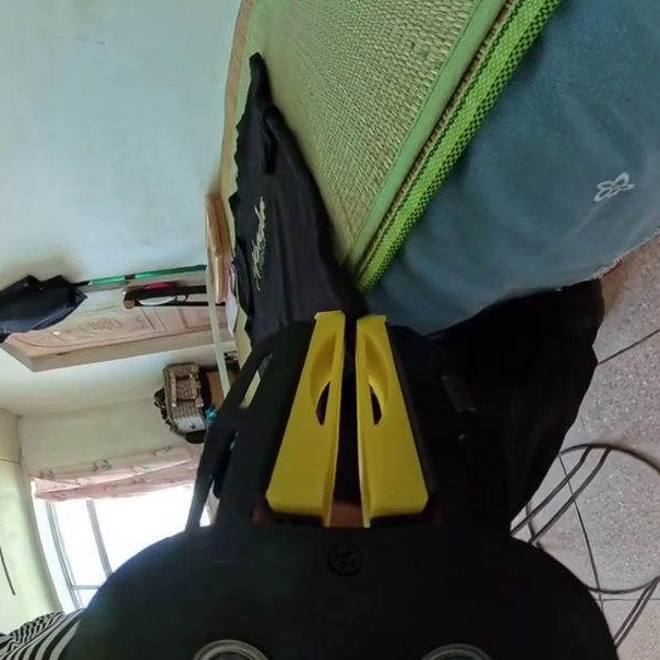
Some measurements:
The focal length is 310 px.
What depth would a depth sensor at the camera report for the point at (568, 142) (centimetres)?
8.5

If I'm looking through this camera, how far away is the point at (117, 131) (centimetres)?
81.7

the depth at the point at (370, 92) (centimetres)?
15.5

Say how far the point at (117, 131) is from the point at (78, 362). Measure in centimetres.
205.7

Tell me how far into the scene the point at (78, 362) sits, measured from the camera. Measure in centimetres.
205.6

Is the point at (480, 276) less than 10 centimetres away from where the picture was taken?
No.

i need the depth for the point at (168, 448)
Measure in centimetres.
286.2

